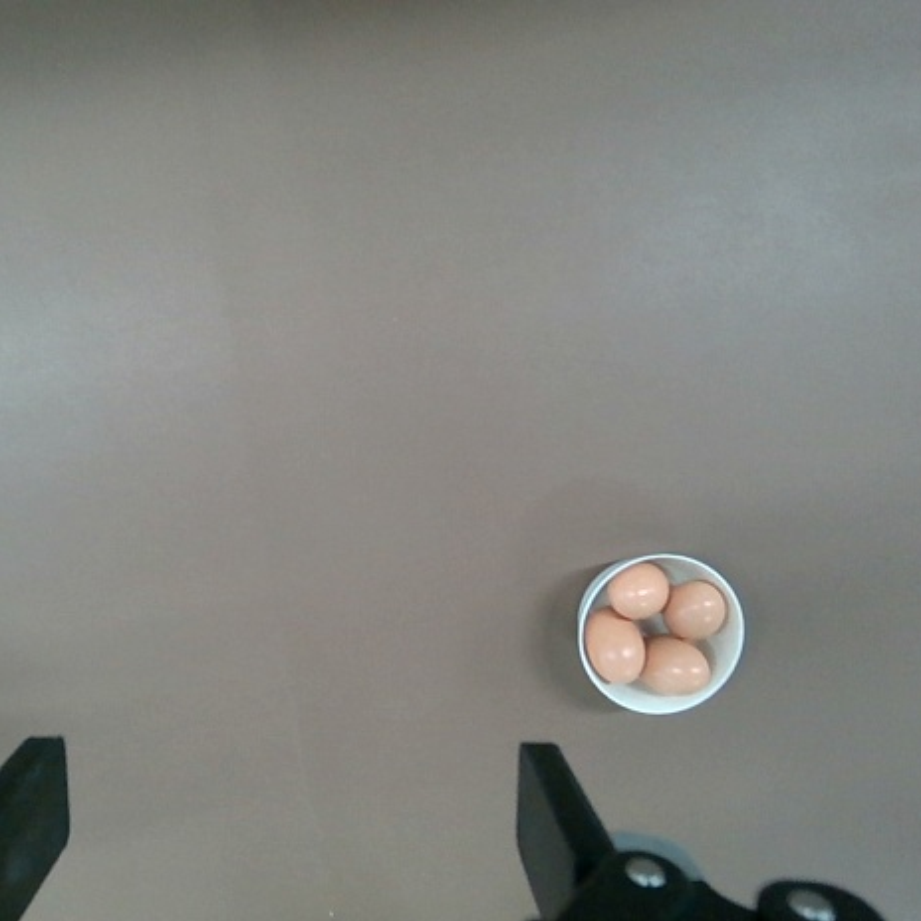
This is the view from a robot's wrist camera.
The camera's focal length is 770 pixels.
<question>Depth to the smooth tan-brown egg at (677, 669), please. Use cm. Just the number.</question>
<answer>54.5</answer>
<question>How much is the width of the smooth tan-brown egg at (677, 669), in cm? Just the number.</question>
<answer>4.4</answer>
